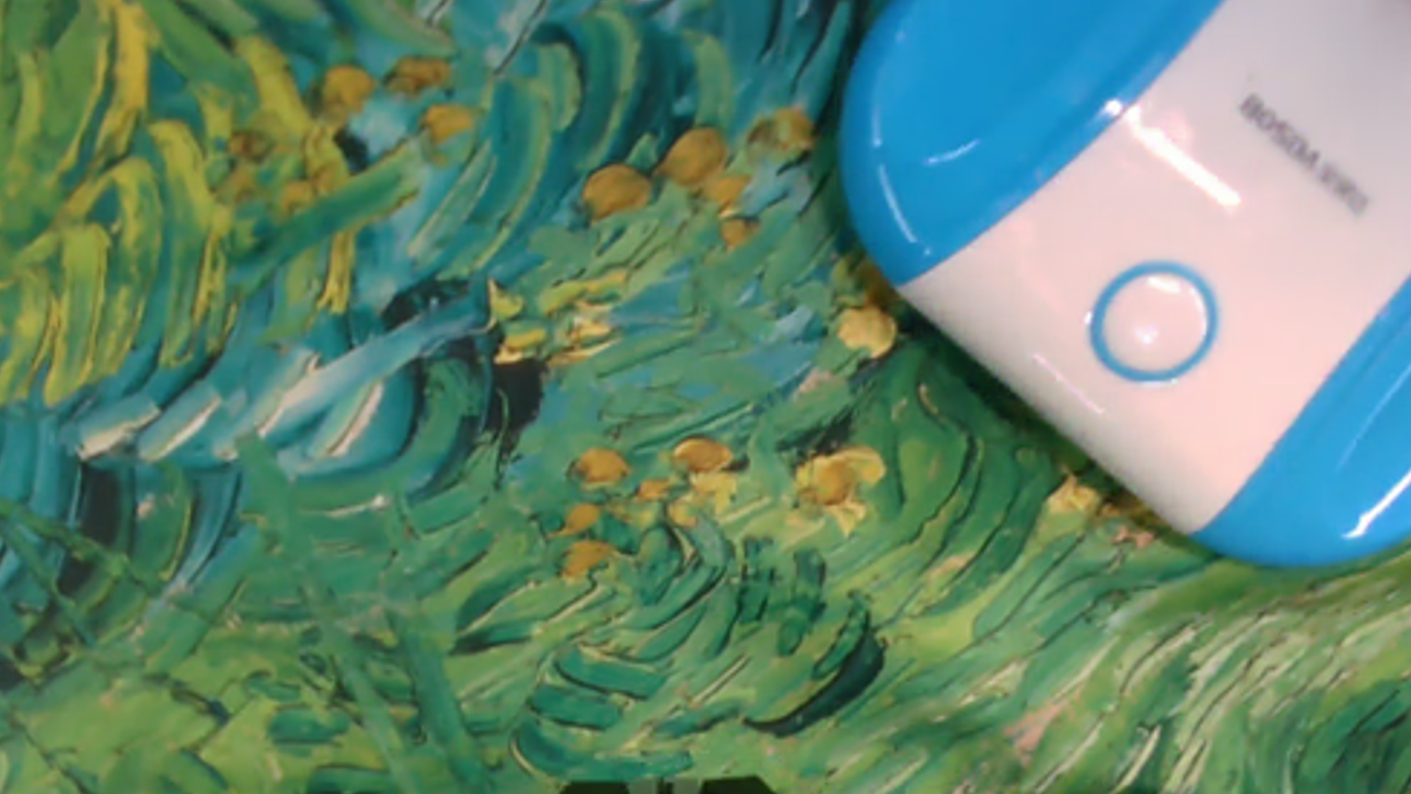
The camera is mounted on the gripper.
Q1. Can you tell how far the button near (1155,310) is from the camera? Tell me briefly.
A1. Depth: 289 millimeters.

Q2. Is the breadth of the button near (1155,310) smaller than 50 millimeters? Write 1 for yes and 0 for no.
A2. 1

